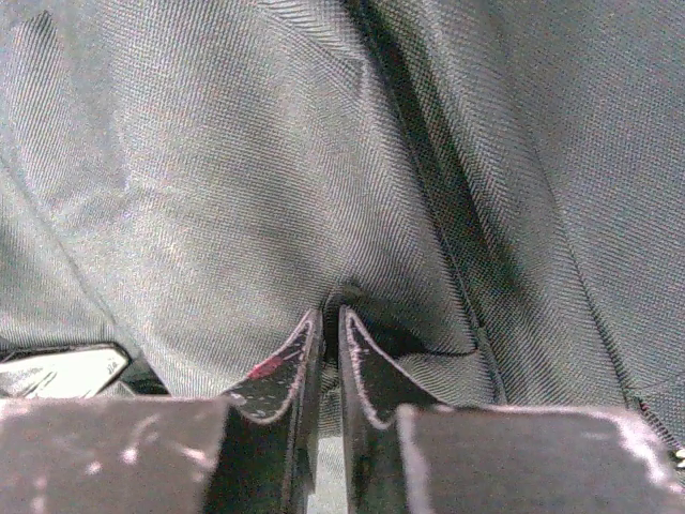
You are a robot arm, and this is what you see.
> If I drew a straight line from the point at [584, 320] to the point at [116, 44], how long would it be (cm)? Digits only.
16.5
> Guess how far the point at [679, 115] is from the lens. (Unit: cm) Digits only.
10.5
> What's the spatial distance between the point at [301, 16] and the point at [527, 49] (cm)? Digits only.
5.8
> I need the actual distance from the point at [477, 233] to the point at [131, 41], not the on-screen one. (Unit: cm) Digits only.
11.8
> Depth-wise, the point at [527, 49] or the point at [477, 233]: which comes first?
point at [527, 49]
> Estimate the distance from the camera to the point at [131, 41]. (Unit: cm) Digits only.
12.1
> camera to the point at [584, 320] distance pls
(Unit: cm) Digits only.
12.5
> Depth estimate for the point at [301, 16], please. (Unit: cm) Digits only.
10.7
